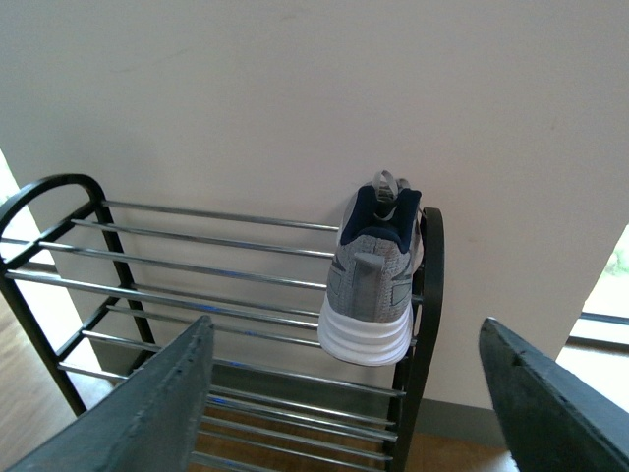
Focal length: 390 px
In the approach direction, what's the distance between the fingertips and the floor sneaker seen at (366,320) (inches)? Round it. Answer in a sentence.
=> Along where the gripper points, the separation between its tips and the floor sneaker seen at (366,320) is 6 inches.
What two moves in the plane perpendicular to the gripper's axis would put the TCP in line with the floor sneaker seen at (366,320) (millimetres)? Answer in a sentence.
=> In the gripper's frame, pointing the fingers straight at the floor sneaker seen at (366,320) calls for a shift of 31 millimetres to the right and 135 millimetres down.
